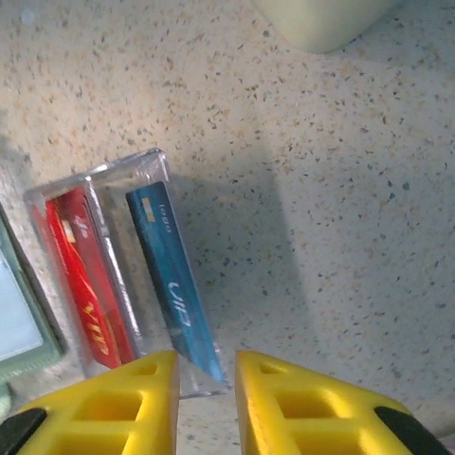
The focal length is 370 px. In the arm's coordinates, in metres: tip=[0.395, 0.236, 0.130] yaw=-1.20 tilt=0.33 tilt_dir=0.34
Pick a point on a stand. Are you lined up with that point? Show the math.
Stand: pixel (100, 181)
Where the gripper would land: (204, 297)
Offset right in the image ≈ -0.056 m
Offset up in the image ≈ 0.049 m
Image right, in the arm's axes = (cos(yaw), sin(yaw)) = (cos(-1.20), sin(-1.20)) = (0.362, -0.932)
Image up, in the arm's axes = (-sin(yaw), cos(yaw)) = (0.932, 0.362)
Move = offset right × image right + offset up × image up = -0.056 × (0.362, -0.932) + 0.049 × (0.932, 0.362) = (0.025, 0.070) m
New position = tip + move = (0.395, 0.236) + (0.025, 0.070) = (0.420, 0.306) m
Length of the move = √(0.025² + 0.070²) = 0.074 m
Lined up (within 0.02 m)? 0.074 ≥ 0.02, so no
